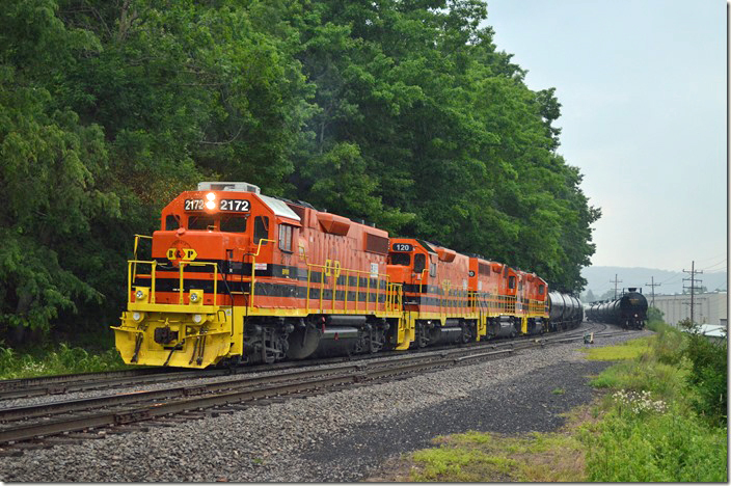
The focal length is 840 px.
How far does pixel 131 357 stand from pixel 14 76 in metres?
6.73

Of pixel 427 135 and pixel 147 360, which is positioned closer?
pixel 147 360

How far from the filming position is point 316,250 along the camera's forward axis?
21.2 meters

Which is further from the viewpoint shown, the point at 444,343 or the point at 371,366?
the point at 444,343

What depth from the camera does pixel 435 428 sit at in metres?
12.0

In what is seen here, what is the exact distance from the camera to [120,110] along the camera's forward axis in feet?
75.7

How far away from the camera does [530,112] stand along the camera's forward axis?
198 ft

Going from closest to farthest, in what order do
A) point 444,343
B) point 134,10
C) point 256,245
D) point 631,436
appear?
point 631,436 < point 256,245 < point 134,10 < point 444,343

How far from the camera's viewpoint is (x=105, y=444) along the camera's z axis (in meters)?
9.41

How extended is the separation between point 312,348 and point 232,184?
16.2ft

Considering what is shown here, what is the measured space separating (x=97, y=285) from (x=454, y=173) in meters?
23.0

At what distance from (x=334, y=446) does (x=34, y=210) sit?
13005mm

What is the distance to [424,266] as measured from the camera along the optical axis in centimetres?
2911

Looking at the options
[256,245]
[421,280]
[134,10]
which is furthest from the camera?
[421,280]

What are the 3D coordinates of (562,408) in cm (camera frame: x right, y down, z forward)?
(340, 286, 1455)

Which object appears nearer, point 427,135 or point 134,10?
point 134,10

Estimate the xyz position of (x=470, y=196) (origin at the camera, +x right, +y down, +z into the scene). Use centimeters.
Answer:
(589, -258, 4700)

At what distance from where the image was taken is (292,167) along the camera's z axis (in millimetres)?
29484

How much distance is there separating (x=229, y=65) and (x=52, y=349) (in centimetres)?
935

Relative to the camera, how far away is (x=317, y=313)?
2097cm

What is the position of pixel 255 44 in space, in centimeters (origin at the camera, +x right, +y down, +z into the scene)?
(-366, -664, 2809)

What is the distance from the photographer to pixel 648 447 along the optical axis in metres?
8.93

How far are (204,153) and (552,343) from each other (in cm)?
1823
